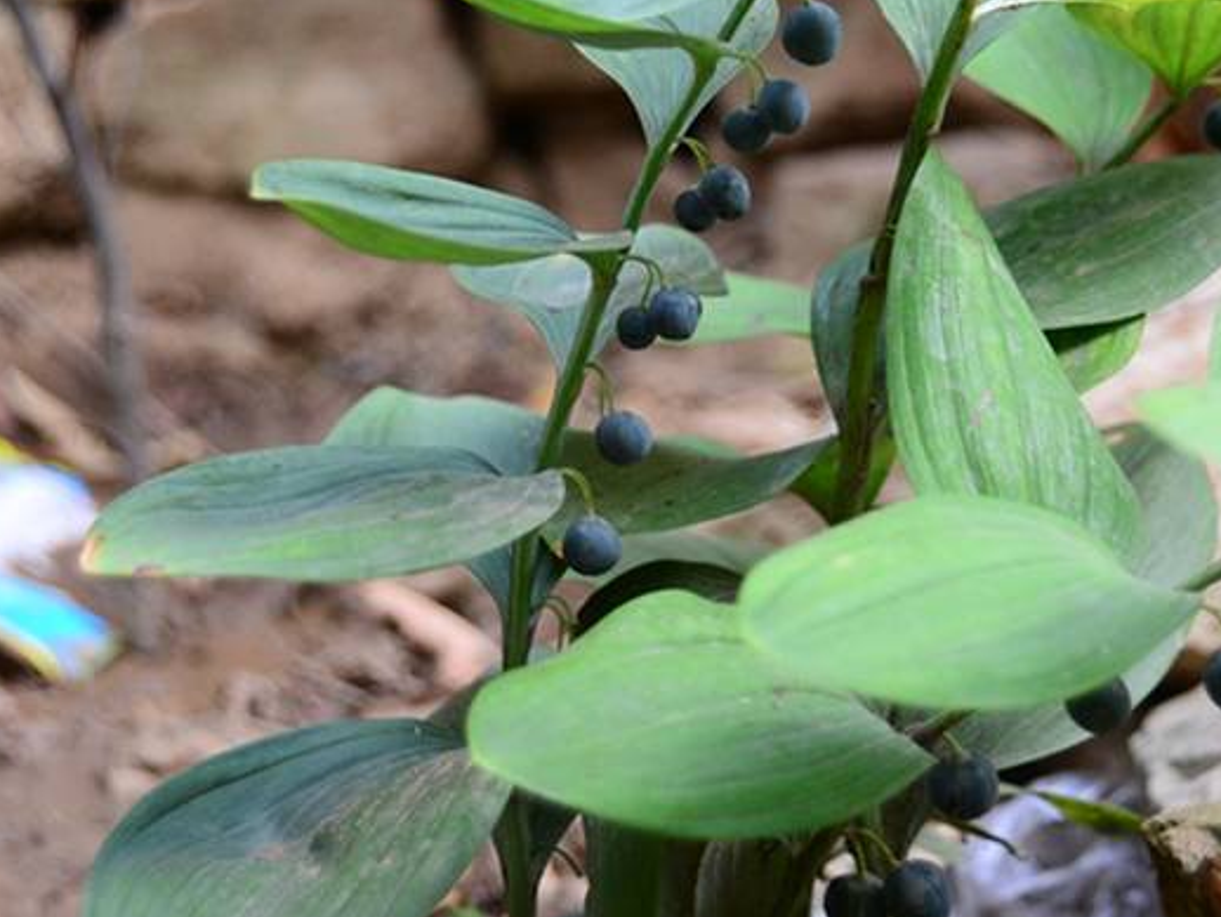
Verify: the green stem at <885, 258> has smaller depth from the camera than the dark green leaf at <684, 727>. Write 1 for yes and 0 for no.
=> 0
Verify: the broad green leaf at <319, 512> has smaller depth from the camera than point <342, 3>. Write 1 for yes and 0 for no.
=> 1
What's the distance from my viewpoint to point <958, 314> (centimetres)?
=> 65.9 cm
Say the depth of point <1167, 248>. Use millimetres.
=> 721 mm
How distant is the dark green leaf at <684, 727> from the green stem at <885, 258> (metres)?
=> 0.142 m
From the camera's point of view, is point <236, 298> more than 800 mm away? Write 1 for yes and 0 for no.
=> 1
